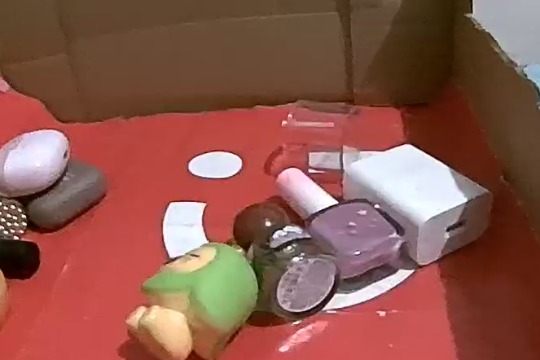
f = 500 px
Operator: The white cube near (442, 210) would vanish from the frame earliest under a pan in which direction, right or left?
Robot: left
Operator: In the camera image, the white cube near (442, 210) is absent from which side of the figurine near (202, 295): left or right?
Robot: left
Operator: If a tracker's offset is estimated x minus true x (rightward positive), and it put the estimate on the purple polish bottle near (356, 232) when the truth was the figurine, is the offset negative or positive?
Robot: positive
